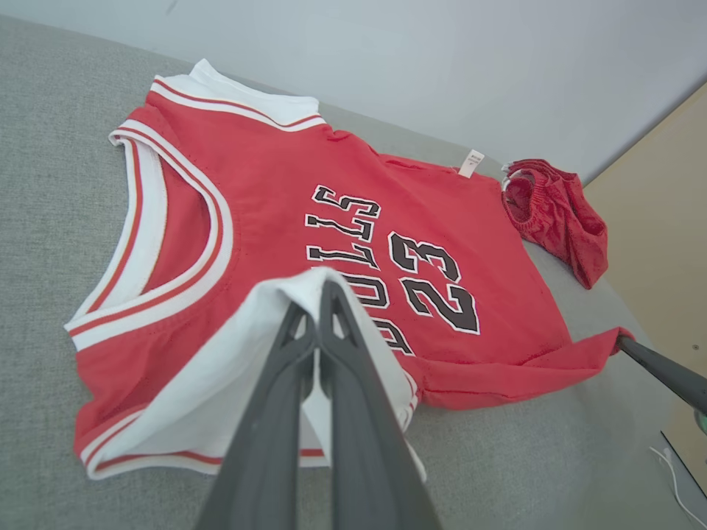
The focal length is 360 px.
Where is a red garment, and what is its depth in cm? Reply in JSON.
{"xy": [554, 219], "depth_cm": 42.2}
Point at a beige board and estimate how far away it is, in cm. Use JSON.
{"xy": [688, 196], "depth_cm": 89.4}
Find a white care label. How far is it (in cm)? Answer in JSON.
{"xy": [466, 170], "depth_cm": 41.6}
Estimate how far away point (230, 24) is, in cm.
45.3
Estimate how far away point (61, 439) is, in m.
0.140
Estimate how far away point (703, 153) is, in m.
0.862
